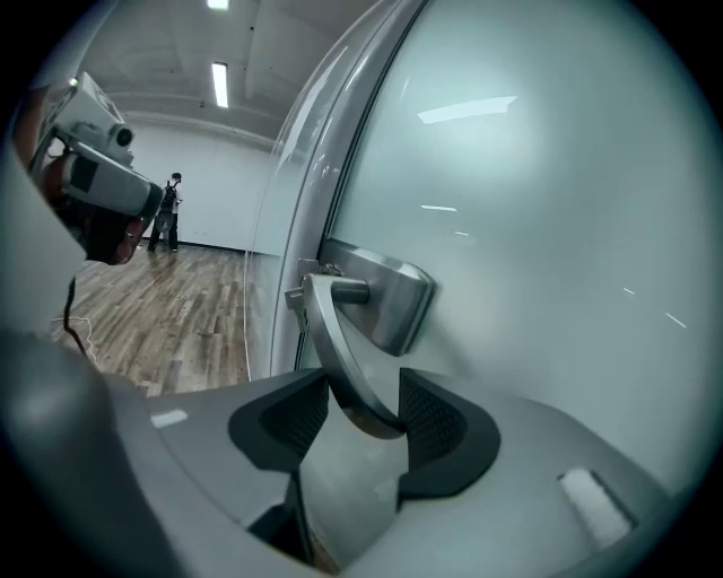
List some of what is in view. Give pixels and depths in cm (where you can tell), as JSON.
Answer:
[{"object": "person", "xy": [170, 208]}, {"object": "handle", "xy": [338, 338], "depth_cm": 9.4}]

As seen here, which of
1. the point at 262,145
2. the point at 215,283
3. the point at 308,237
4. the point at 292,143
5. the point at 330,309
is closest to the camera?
the point at 330,309

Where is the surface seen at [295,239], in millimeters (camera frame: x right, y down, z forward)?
(-92, -62, 217)

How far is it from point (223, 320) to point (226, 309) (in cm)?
23.6

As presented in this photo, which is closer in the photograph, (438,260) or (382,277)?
(438,260)

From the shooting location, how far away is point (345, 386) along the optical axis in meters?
0.08

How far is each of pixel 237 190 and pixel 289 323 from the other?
13.716 feet

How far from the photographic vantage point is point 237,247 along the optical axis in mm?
3304

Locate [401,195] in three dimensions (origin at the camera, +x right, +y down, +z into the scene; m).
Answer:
(0.034, -0.080, 0.139)

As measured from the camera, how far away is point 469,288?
94 millimetres

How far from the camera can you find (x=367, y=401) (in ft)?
0.25

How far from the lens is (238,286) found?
87.02 inches

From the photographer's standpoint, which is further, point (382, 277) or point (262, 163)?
point (262, 163)

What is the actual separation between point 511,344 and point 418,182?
13.4 centimetres

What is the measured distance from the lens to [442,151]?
0.11m

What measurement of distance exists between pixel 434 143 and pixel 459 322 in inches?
5.61

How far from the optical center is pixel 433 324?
0.11 meters

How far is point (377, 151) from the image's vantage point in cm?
16.5
